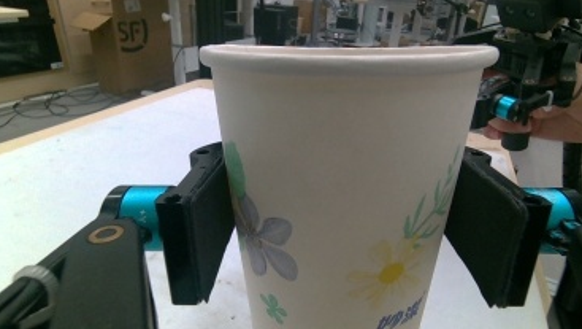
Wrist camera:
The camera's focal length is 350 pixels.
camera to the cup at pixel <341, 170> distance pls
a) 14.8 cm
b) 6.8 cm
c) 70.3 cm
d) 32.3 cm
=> b
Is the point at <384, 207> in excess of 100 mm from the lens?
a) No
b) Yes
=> a
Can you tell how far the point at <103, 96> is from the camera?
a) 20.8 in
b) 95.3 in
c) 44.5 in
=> b
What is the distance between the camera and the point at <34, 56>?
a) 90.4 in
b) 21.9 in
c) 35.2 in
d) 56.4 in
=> a
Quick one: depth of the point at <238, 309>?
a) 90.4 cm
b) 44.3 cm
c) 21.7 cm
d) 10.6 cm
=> c
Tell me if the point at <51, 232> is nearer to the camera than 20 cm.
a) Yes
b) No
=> b
